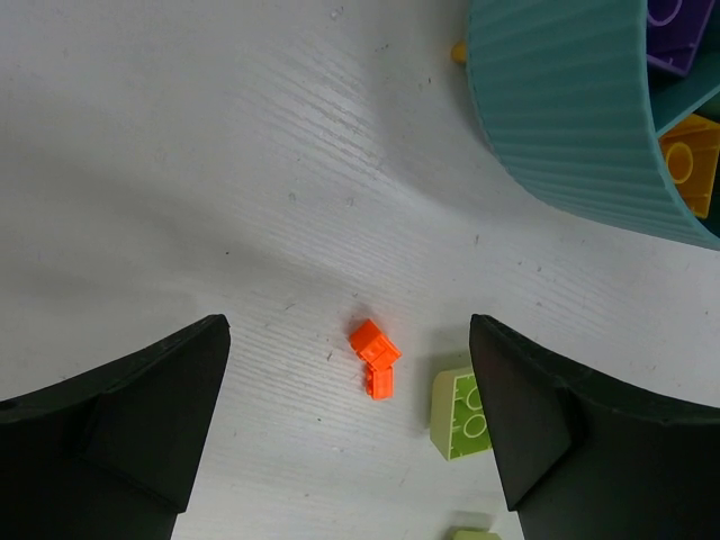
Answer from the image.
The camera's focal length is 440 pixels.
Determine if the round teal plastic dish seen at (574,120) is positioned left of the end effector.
No

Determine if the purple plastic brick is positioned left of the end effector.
No

